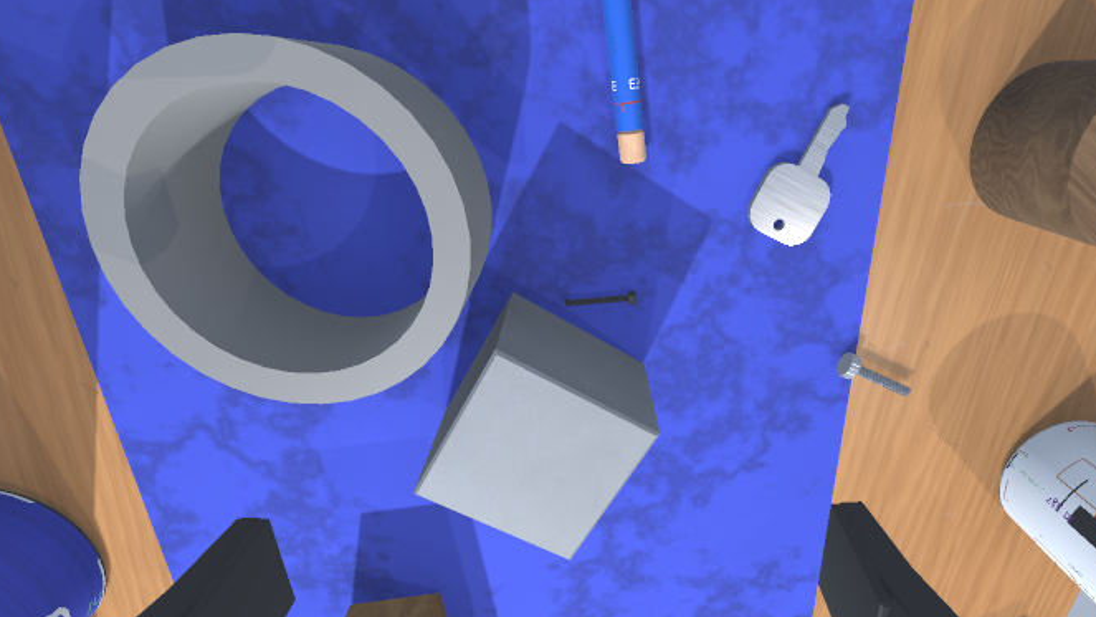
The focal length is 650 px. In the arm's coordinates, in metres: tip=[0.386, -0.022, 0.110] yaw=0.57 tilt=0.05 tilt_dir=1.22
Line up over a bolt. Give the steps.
Bolt: pixel (604, 300)
Where the gripper would land: (567, 304)
Gap right in the picture ≈ 0.013 m
Gap up in the picture ≈ 0.002 m
Picture right, in the arm's axes = (cos(yaw), sin(yaw)) = (cos(0.57), sin(0.57)) = (0.842, 0.540)
Picture up, in the arm's axes = (-sin(yaw), cos(yaw)) = (-0.540, 0.842)
Move = gap right × picture right + gap up × picture up = 0.013 × (0.842, 0.540) + 0.002 × (-0.540, 0.842) = (0.010, 0.009) m
Goal = tip + move = (0.386, -0.022) + (0.010, 0.009) = (0.396, -0.013) m
Length of the move = √(0.010² + 0.009²) = 0.013 m
Lined up to begin with (within 0.02 m)? 0.013 < 0.02, so yes
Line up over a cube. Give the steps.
Cube: pixel (541, 430)
Where the gripper would land: (567, 304)
Gap right in the picture ≈ -0.008 m
Gap up in the picture ≈ -0.021 m
Picture right, in the arm's axes = (cos(yaw), sin(yaw)) = (cos(0.57), sin(0.57)) = (0.842, 0.540)
Picture up, in the arm's axes = (-sin(yaw), cos(yaw)) = (-0.540, 0.842)
Move = gap right × picture right + gap up × picture up = -0.008 × (0.842, 0.540) + (-0.021) × (-0.540, 0.842) = (0.005, -0.022) m
Goal = tip + move = (0.386, -0.022) + (0.005, -0.022) = (0.391, -0.044) m
Length of the move = √(0.005² + (-0.022)²) = 0.023 m
Lined up to begin with (within 0.02 m)? 0.023 ≥ 0.02, so no
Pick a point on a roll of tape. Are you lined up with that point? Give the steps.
Roll of tape: pixel (194, 243)
Where the gripper would land: (567, 304)
Gap right in the picture ≈ -0.108 m
Gap up in the picture ≈ 0.029 m
Picture right, in the arm's axes = (cos(yaw), sin(yaw)) = (cos(0.57), sin(0.57)) = (0.842, 0.540)
Picture up, in the arm's axes = (-sin(yaw), cos(yaw)) = (-0.540, 0.842)
Move = gap right × picture right + gap up × picture up = -0.108 × (0.842, 0.540) + 0.029 × (-0.540, 0.842) = (-0.107, -0.034) m
Goal = tip + move = (0.386, -0.022) + (-0.107, -0.034) = (0.279, -0.056) m
Length of the move = √((-0.107)² + (-0.034)²) = 0.112 m
Lined up (within 0.02 m)? 0.112 ≥ 0.02, so no
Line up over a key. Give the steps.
Key: pixel (797, 187)
Where the gripper would land: (567, 304)
Gap right in the picture ≈ 0.079 m
Gap up in the picture ≈ 0.040 m
Picture right, in the arm's axes = (cos(yaw), sin(yaw)) = (cos(0.57), sin(0.57)) = (0.842, 0.540)
Picture up, in the arm's axes = (-sin(yaw), cos(yaw)) = (-0.540, 0.842)
Move = gap right × picture right + gap up × picture up = 0.079 × (0.842, 0.540) + 0.040 × (-0.540, 0.842) = (0.045, 0.076) m
Goal = tip + move = (0.386, -0.022) + (0.045, 0.076) = (0.431, 0.054) m
Length of the move = √(0.045² + 0.076²) = 0.088 m
Lined up to begin with (within 0.02 m)? 0.088 ≥ 0.02, so no
